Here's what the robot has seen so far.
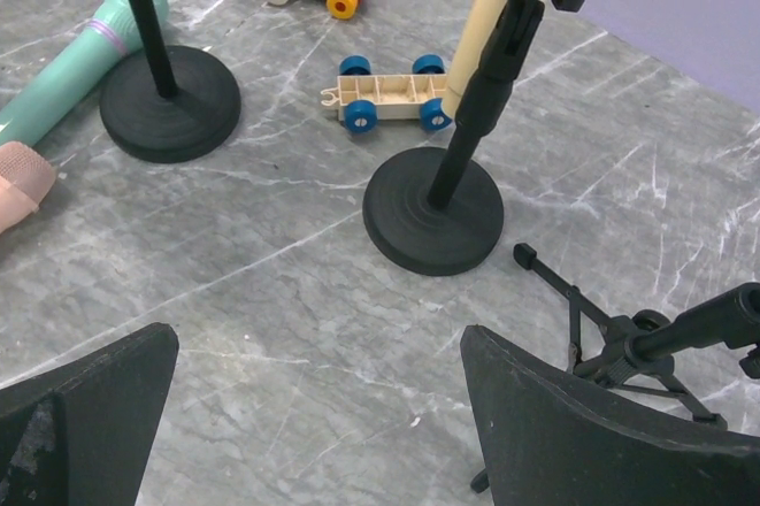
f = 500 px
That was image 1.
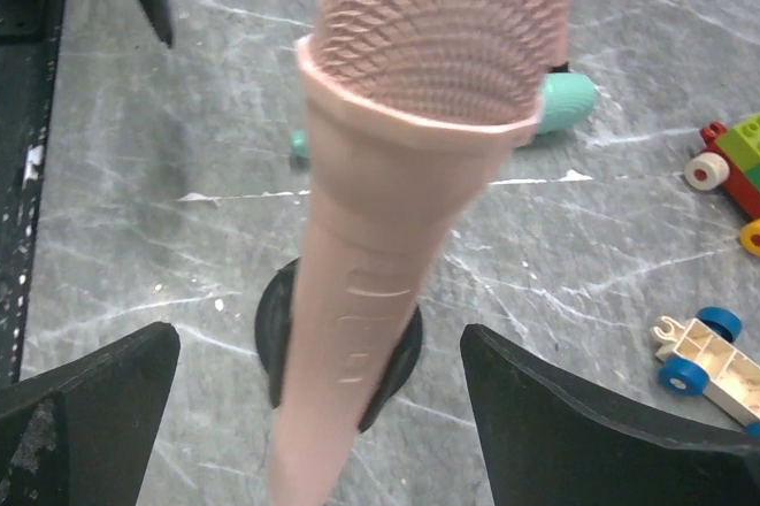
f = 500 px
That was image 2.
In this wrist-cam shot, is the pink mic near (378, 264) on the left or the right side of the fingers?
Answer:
I'd say right.
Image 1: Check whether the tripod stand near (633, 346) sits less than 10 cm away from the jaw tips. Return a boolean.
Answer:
False
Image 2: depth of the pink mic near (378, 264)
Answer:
That's 11.3 cm.
